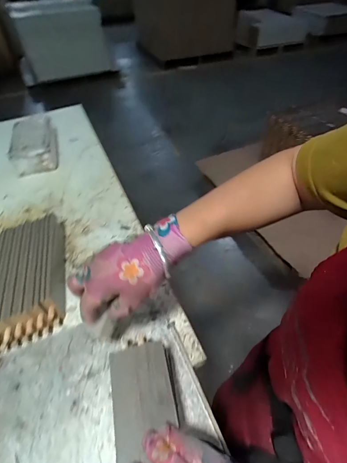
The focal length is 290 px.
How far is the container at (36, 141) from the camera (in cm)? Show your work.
Edges: (33, 115), (33, 174)
Physical size ≈ 17.5 cm
Apparent size = 174 − 115 = 59 px
Depth = focal length × physical size / apparent size = 290 × 17.5 / 59 = 86.0 cm
